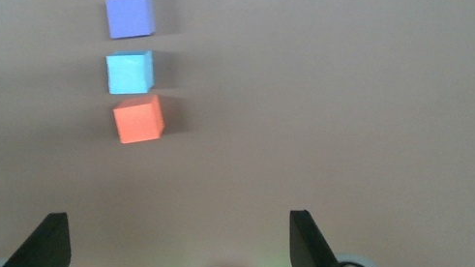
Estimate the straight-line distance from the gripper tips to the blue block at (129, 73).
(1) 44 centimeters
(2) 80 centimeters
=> (1)
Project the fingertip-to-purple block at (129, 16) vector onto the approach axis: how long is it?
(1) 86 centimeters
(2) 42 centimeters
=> (2)
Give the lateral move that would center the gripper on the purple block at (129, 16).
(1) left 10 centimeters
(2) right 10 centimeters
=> (1)
